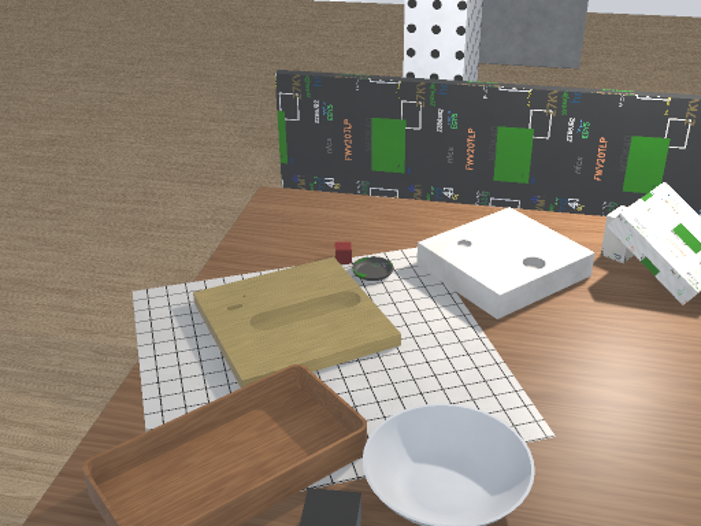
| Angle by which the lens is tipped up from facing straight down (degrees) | 58 deg |
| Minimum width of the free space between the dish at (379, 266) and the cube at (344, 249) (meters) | 0.01 m |
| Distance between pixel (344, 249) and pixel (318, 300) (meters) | 0.12 m |
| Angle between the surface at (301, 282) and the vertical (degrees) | 90 deg |
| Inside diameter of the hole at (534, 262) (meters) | 0.03 m |
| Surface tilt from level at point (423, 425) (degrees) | 50 deg |
